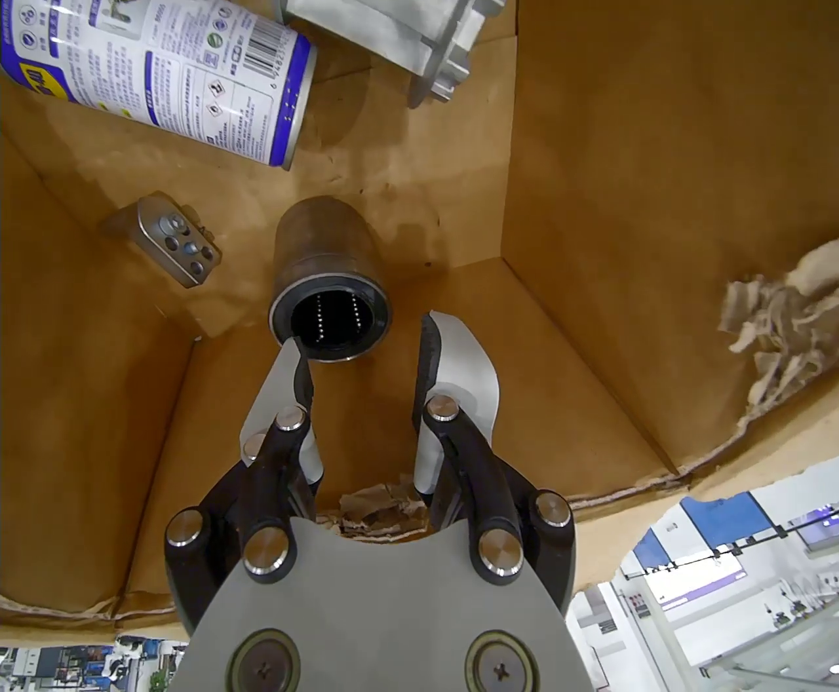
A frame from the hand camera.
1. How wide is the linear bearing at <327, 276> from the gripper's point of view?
47 millimetres
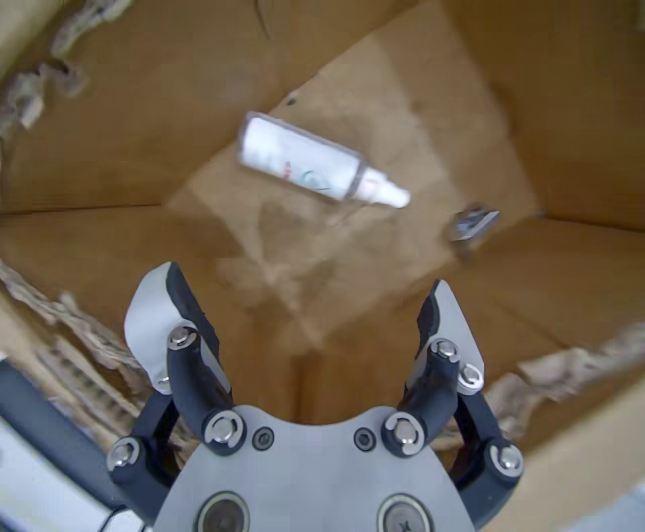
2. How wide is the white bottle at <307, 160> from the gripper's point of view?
39 millimetres
